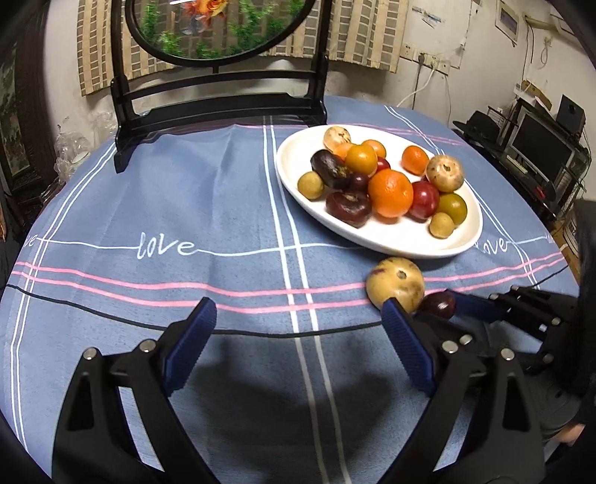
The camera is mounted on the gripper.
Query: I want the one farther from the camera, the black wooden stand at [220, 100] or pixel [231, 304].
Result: The black wooden stand at [220, 100], it's more distant.
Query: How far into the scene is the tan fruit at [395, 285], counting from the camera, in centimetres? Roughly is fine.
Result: Close to 14 cm.
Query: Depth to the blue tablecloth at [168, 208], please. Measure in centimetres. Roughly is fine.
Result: The depth is 21 cm.
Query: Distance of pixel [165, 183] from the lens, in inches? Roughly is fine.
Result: I'd estimate 9 in.
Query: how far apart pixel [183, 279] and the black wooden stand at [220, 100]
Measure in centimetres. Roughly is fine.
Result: Somewhere around 30 cm.
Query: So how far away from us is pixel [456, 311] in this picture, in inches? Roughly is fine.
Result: I'd estimate 6 in.
